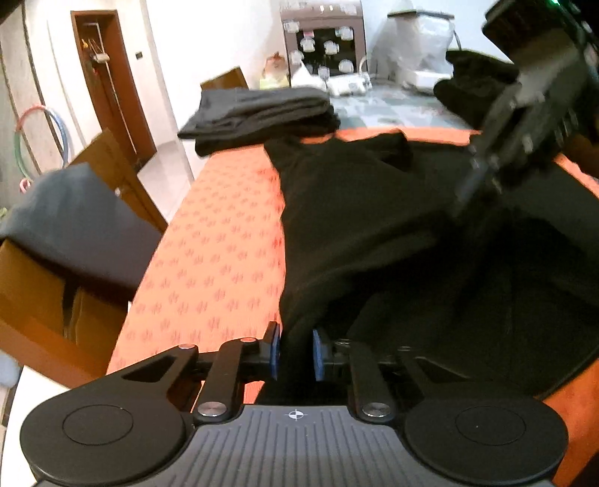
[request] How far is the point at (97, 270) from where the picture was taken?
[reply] Roughly 268 millimetres.
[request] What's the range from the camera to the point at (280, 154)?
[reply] Its depth is about 342 millimetres.
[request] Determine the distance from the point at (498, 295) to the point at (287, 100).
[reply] Looks like 432 millimetres.
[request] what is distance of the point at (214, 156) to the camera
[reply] Somewhere near 470 millimetres.
